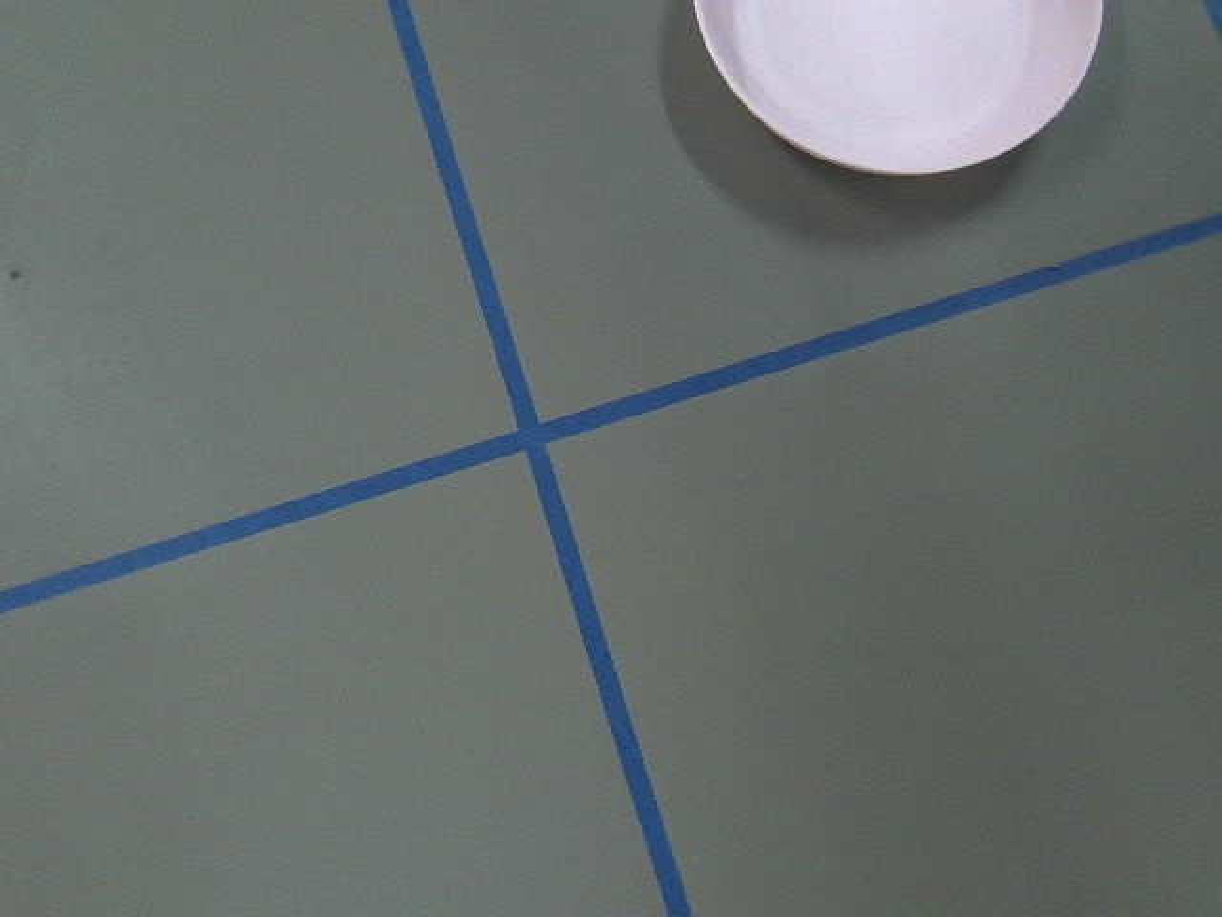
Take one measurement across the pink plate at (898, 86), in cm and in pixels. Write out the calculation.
Actual span ≈ 16.5 cm
Edge pixels: (732, 86), (1077, 86)
Apparent span = 1077 - 732 = 345 px
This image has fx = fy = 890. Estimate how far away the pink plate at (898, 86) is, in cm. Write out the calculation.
Distance = focal length · actual span / apparent span = 890 · 16.5 / 345 = 42.6 cm
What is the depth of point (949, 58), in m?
0.447
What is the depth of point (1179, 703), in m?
0.409
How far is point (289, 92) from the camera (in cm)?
44.7
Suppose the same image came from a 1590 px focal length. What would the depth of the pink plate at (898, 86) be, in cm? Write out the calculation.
Distance = focal length · actual span / apparent span = 1590 · 16.5 / 345 = 76.0 cm
